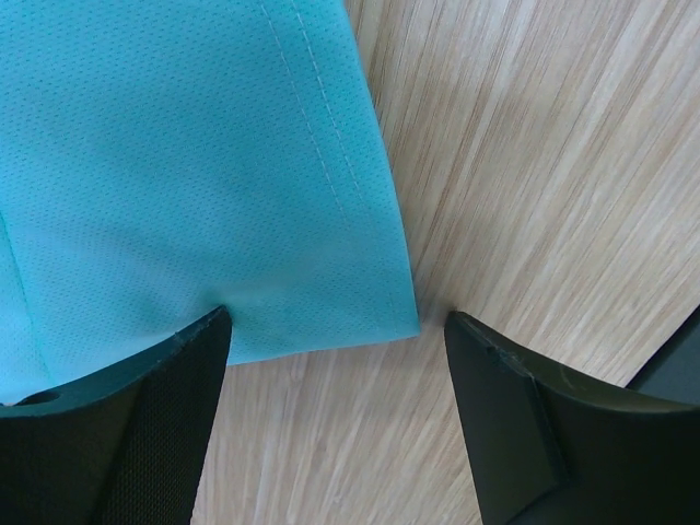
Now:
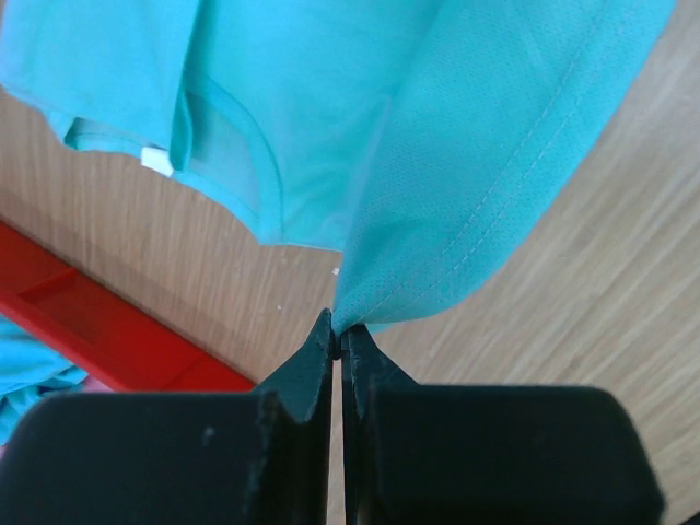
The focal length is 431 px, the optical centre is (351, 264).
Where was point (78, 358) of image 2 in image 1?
out of view
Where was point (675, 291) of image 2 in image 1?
[379, 352]
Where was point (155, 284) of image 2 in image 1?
out of view
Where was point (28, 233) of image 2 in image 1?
out of view
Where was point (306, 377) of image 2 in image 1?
on the gripper
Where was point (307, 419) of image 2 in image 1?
on the gripper
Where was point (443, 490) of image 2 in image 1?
on the gripper
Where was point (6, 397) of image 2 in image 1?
out of view
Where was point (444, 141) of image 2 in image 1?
out of view
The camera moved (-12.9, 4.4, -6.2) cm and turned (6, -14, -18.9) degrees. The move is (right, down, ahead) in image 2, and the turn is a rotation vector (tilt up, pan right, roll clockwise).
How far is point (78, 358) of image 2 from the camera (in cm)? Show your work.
Same point in image 1: out of view, so can't triangulate
Estimated depth ≈ 31.4 cm
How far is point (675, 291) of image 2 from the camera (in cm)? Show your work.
Same point in image 1: (379, 352)
Lens distortion: small
Corrected for the turn = (379, 352) rotated by (-6, 14, 18.9) degrees = (448, 427)
Disparity in x = 448 - 675 = -227 px
Pixels from centre = 448 - 351 = 97 px
Depth = (focal length * move right - pixels from centre * move ahead) / disparity = (431 * (-12.9) - 97 * (-6.2)) / (-227) = (-5559.9 - (-601.4)) / (-227) = -4958.5 / (-227) = 21.8 cm
